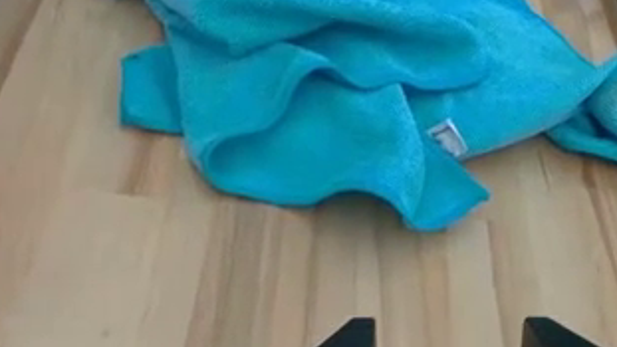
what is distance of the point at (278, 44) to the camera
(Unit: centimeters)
roughly 33.8 centimeters
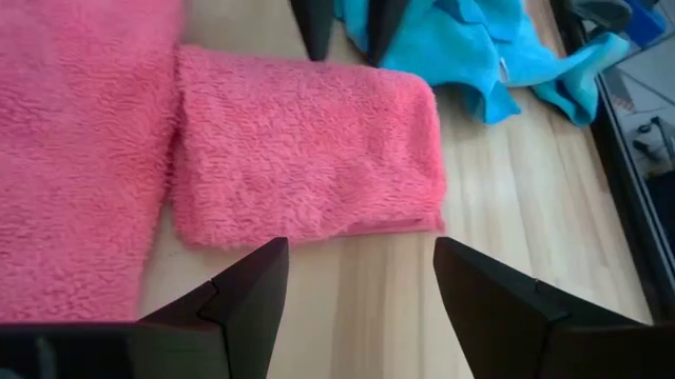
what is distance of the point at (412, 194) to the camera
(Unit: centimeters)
roughly 17.8 centimeters
